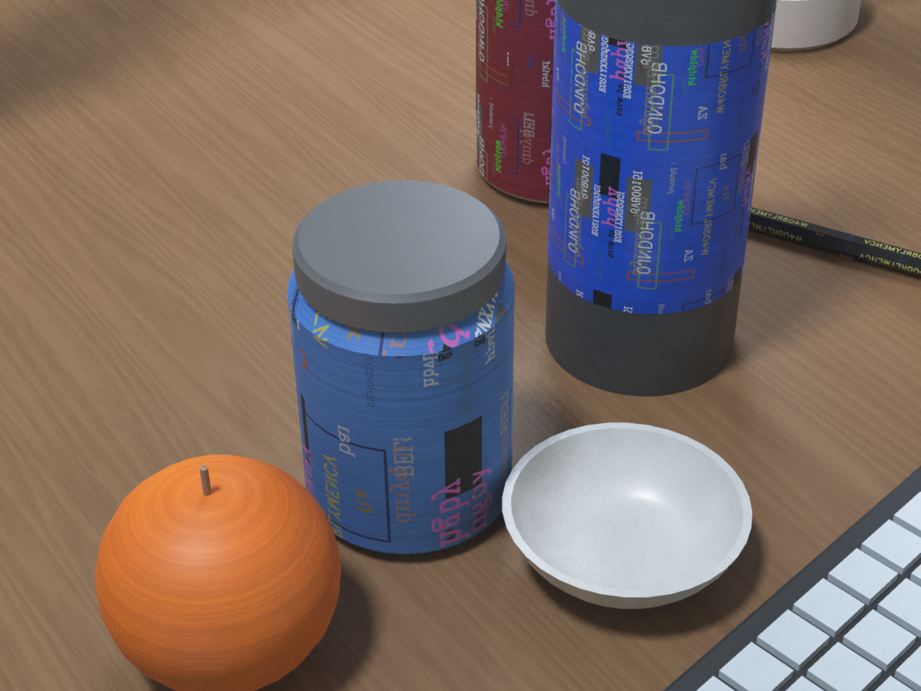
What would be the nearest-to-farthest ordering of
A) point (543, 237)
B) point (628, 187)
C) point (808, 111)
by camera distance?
point (628, 187) < point (543, 237) < point (808, 111)

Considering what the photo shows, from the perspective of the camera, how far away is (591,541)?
54.2 cm

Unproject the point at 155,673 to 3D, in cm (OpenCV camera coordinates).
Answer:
(-9.1, 9.8, 46.9)

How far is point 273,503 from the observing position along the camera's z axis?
470 mm

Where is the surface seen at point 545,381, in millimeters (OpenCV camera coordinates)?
(33, 14, 616)

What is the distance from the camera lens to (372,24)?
856mm

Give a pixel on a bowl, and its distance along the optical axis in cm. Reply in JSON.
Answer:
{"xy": [626, 514], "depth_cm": 55.2}

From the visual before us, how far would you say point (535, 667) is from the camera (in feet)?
1.652

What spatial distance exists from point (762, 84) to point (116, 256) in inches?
11.62

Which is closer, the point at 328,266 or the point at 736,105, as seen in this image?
the point at 328,266

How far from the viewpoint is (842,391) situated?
609 millimetres

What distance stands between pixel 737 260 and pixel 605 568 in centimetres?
13.4

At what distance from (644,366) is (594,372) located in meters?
0.021

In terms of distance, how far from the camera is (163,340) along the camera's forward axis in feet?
2.095

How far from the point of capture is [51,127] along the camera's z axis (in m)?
0.773

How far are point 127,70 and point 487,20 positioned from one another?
236mm

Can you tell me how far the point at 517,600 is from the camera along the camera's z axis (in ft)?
1.726

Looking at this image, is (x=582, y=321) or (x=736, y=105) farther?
(x=582, y=321)
